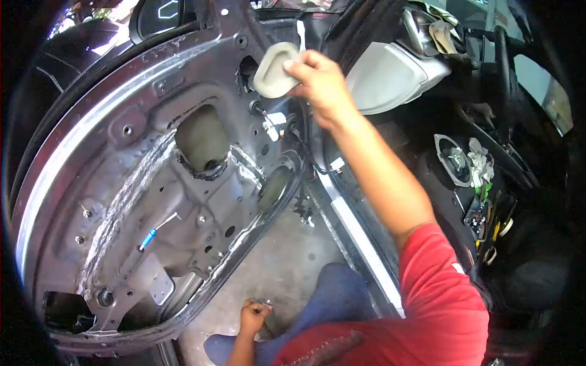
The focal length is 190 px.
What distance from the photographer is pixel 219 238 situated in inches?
17.44

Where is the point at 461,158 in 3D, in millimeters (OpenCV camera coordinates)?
(529, -85, 413)

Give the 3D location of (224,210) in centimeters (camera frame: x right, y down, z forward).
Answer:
(-16.5, 6.0, 42.1)

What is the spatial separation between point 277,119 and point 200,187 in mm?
190

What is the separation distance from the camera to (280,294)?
88.2 cm

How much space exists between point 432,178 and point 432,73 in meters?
0.328

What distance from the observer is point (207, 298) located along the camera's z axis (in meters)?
0.509

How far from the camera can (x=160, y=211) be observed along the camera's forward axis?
24.2 cm

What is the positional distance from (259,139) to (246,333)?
589 mm

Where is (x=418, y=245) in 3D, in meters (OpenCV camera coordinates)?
(0.200, 0.098, 0.245)

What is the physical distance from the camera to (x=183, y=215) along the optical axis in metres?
0.288

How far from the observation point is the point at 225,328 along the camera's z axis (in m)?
0.787

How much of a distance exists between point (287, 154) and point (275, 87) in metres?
0.284

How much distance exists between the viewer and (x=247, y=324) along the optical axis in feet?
1.578

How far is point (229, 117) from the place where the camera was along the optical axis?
31.1 cm

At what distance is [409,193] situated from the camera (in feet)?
0.917
